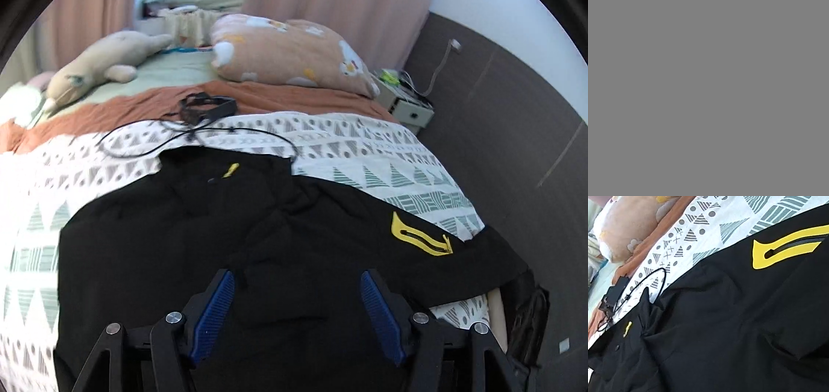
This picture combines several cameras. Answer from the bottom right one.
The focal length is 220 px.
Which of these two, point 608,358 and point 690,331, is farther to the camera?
point 608,358

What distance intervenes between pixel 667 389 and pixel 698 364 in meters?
0.06

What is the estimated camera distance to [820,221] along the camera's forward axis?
24.8cm

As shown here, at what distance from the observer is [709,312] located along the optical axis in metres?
0.29

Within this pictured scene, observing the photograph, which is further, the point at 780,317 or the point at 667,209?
the point at 667,209

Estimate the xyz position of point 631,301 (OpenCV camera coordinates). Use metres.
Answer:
(-0.201, 0.013, 0.543)

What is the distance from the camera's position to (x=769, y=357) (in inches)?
7.10

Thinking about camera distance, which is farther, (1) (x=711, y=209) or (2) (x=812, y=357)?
(1) (x=711, y=209)

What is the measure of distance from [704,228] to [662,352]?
11.25 inches

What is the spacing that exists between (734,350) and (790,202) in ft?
0.85

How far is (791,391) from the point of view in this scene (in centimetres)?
15.0

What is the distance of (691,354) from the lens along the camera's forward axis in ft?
0.86

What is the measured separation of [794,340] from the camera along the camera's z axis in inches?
6.47

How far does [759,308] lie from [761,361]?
0.202 feet

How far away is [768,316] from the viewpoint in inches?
8.15

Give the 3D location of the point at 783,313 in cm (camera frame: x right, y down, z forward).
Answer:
(6.9, 1.5, 19.1)

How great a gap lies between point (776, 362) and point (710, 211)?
396mm

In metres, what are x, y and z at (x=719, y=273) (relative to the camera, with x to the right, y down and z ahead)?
(0.016, -0.032, 0.326)

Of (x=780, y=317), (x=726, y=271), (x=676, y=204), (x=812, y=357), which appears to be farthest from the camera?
(x=676, y=204)

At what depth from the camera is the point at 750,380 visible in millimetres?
181

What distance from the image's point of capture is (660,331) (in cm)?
34.5

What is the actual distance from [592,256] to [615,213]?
0.68 m

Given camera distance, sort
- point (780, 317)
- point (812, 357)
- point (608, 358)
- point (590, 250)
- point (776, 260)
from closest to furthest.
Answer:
point (812, 357) < point (780, 317) < point (776, 260) < point (608, 358) < point (590, 250)
